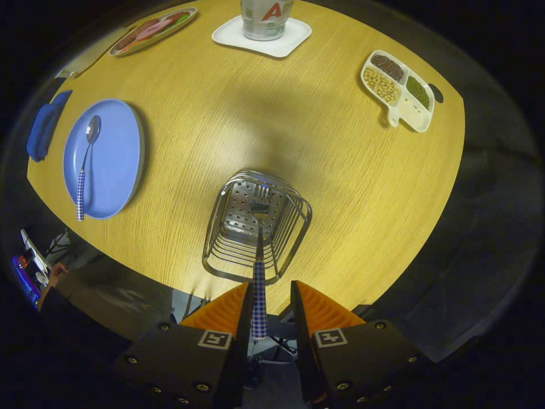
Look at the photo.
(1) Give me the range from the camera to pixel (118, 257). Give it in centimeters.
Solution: 25.7 centimeters or so.
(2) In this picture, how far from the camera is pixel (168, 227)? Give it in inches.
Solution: Close to 9.8 inches.
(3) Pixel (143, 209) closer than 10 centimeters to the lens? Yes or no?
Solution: No.
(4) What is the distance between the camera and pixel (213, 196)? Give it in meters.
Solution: Roughly 0.245 meters.
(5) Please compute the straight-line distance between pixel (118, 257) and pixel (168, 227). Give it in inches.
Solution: I'd say 6.4 inches.
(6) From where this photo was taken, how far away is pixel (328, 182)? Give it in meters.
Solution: Its depth is about 0.250 meters.
